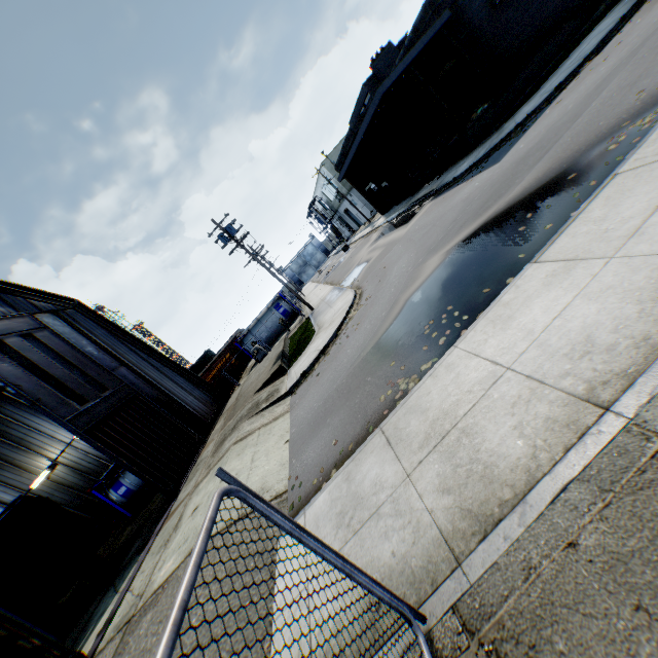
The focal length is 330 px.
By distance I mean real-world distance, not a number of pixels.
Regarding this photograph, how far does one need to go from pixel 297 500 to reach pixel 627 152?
8.83 metres

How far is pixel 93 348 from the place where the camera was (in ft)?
57.2

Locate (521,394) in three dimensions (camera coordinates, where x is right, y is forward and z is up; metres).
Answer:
(2.15, 3.68, -0.73)

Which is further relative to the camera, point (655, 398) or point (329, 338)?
point (329, 338)

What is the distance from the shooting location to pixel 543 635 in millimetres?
2152

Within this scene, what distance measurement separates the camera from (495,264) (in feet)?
22.6

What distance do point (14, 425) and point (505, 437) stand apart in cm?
2789

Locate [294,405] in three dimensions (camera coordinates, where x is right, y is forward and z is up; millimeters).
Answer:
(-1212, 11578, -2696)

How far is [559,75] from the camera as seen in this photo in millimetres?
13859

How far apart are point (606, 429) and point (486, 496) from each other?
3.87ft

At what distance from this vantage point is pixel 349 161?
89.6 ft

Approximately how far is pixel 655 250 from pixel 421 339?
160 inches

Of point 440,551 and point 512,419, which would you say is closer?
point 440,551

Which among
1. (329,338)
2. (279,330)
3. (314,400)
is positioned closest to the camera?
(314,400)

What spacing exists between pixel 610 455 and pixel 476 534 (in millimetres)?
1285

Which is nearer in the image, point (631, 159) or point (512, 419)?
point (512, 419)

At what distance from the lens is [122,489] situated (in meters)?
19.8

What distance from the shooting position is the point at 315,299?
30.4 metres

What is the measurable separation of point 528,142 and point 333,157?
37065 mm

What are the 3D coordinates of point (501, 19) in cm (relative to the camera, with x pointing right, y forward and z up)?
(950, 1816, 1711)

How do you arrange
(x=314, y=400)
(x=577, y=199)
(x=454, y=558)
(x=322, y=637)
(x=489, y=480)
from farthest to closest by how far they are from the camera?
(x=314, y=400) > (x=577, y=199) > (x=322, y=637) > (x=489, y=480) > (x=454, y=558)

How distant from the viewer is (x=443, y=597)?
9.24 feet

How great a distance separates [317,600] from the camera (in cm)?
395
